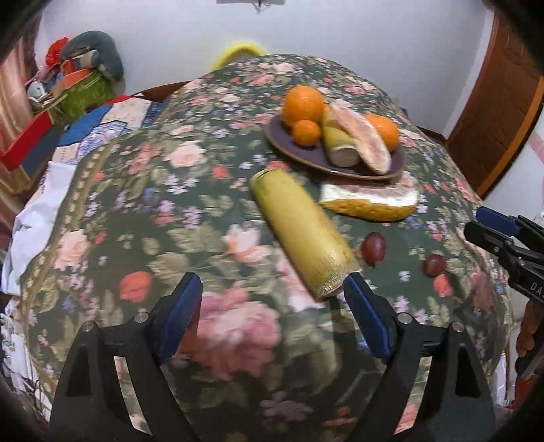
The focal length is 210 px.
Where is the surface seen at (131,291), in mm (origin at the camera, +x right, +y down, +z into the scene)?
(-100, 51, 117)

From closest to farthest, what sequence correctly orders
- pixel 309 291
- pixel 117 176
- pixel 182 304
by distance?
pixel 182 304
pixel 309 291
pixel 117 176

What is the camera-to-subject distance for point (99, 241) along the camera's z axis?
150 millimetres

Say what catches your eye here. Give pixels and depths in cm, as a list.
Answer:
- long yellow-green fruit (300, 231): 14.3 cm
- worktop (136, 203): 16.6 cm

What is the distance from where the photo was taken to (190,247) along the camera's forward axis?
0.136 metres

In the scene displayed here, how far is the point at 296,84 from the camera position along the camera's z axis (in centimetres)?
41.0

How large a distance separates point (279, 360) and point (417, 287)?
0.125m

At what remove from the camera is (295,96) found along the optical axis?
0.751 ft

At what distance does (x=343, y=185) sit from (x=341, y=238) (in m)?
0.071

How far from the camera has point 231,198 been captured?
179 mm

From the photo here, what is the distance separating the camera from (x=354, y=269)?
129 mm

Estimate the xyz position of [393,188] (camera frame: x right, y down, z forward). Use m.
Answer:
(0.128, -0.032, 0.194)

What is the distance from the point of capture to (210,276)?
12.7 cm

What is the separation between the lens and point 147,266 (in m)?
0.128

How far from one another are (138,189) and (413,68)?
193.6 centimetres

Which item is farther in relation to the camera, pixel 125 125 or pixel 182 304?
pixel 125 125

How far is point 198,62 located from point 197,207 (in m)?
1.382

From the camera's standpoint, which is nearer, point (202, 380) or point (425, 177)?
point (202, 380)
